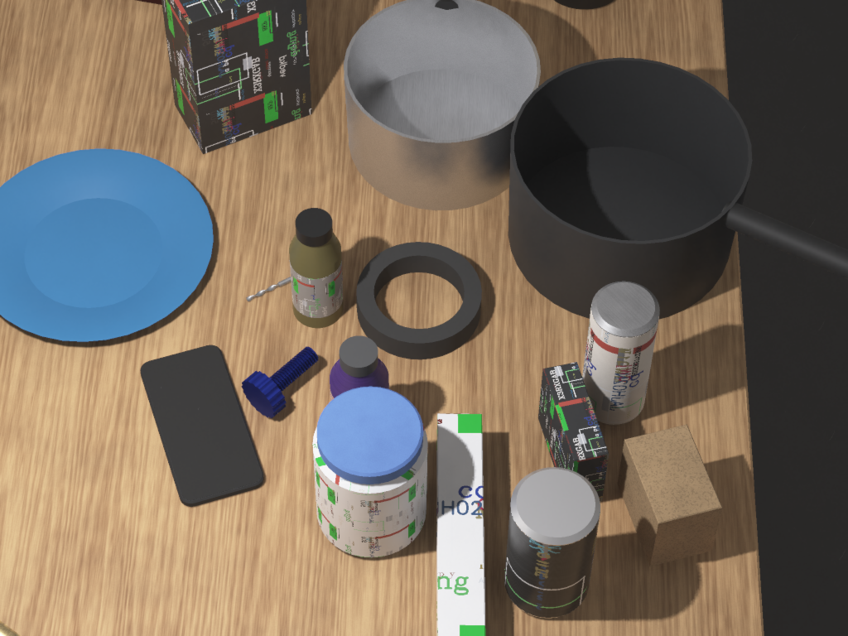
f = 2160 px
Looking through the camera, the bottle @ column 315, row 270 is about 1.75 meters away.
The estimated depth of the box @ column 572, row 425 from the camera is 1.67 meters.
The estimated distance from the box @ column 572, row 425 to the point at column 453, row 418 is 0.10 meters.
